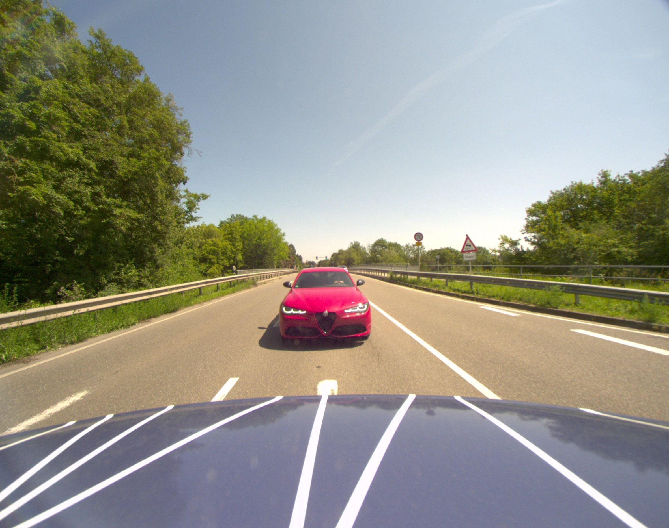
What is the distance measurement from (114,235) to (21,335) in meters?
7.03

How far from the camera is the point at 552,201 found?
29.8 m

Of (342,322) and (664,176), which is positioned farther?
(664,176)

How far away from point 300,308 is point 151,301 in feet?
20.4

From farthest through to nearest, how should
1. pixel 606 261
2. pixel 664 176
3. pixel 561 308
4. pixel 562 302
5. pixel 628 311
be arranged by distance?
pixel 664 176 → pixel 606 261 → pixel 562 302 → pixel 561 308 → pixel 628 311

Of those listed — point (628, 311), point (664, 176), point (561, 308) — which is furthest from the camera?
point (664, 176)

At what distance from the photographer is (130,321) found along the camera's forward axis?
272 inches

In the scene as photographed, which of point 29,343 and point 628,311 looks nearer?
point 29,343

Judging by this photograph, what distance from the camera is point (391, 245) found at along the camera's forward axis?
72.2 metres

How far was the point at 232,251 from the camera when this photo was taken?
55.5m

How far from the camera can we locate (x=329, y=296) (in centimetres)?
557

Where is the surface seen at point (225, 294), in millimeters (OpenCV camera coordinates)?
(-5933, 1643, 13664)

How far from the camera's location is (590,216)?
2619 cm

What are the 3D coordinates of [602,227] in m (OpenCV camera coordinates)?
(21.24, -2.87, 21.37)

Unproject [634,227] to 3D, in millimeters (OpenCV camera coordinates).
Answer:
(20283, -2445, 18343)

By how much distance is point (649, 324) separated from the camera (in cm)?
567

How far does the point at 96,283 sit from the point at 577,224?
36.9 meters

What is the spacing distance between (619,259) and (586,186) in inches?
483

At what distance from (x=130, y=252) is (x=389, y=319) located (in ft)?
39.6

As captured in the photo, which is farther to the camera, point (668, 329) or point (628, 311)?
point (628, 311)

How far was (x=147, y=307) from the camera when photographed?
299 inches

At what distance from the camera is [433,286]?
45.3 feet

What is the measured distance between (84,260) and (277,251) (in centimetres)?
5525
